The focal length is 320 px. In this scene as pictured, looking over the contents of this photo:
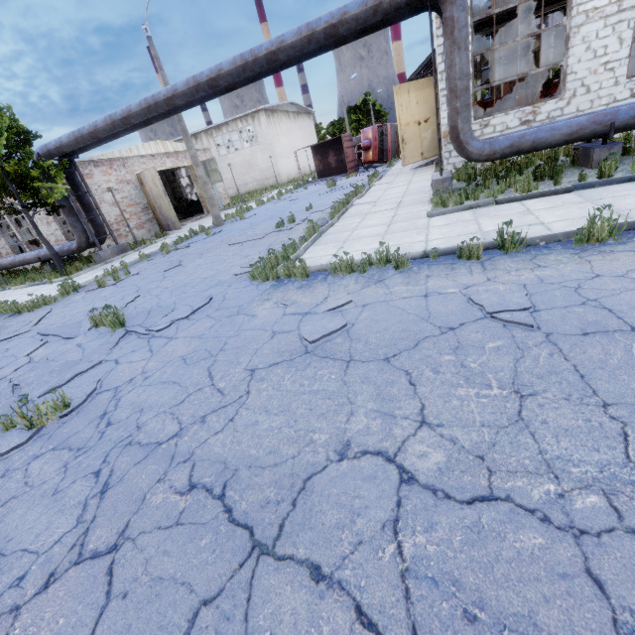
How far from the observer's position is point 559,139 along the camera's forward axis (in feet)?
27.2

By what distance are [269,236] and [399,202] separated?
15.2 feet

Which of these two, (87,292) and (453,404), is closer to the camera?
(453,404)

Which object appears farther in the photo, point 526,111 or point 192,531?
point 526,111

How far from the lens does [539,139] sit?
27.6 feet

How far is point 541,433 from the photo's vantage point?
2203 millimetres

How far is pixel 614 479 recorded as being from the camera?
1.84 m

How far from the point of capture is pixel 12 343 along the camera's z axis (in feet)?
24.2

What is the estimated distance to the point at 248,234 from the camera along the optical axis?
12.9 meters

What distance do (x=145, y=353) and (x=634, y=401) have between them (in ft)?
18.7

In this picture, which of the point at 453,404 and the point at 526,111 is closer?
the point at 453,404

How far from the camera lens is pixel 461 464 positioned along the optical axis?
2143 mm

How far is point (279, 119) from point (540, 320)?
1651 inches

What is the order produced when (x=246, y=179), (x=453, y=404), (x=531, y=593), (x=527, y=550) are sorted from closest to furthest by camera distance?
(x=531, y=593) → (x=527, y=550) → (x=453, y=404) → (x=246, y=179)

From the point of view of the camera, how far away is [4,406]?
4.52 metres

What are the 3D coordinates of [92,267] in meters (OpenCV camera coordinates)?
(-10.55, -2.35, 14.91)

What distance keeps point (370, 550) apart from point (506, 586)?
677 millimetres

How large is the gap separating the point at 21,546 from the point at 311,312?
3.75 m

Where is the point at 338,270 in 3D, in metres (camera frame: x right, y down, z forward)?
(0.40, -0.89, 6.01)

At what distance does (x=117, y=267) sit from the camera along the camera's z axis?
12.9 m

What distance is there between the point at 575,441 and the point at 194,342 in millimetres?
4608

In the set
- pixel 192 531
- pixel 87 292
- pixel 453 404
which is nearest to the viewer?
pixel 192 531

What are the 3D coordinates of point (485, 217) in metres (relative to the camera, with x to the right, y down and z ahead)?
(3.62, -2.15, 6.84)
